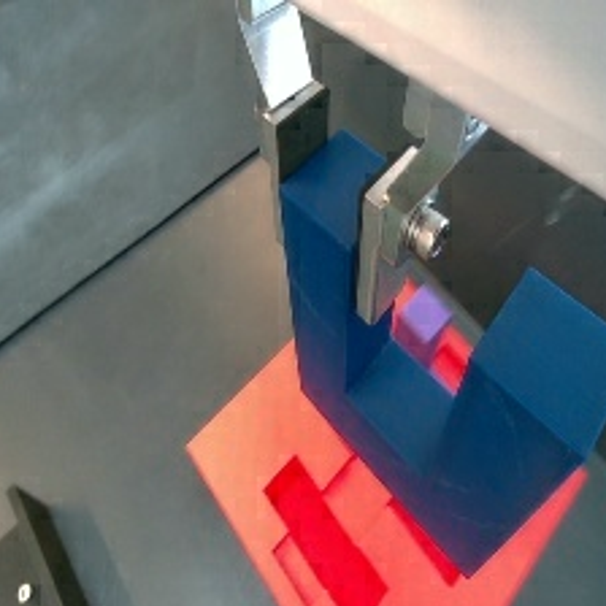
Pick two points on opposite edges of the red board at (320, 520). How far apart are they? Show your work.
Real span ~ 24.6 cm
Opposite edges: (198, 467), (511, 603)
Apparent span = sqrt((511 - 198)**2 + (603 - 467)**2) = 341 px
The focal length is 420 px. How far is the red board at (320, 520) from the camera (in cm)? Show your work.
Depth = focal length * real span / apparent span = 420 * 24.6 / 341 = 30.3 cm
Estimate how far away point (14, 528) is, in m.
0.359
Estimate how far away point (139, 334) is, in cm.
44.3
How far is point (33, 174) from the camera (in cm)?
43.2
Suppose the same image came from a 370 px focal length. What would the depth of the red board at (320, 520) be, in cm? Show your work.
Depth = focal length * real span / apparent span = 370 * 24.6 / 341 = 26.7 cm
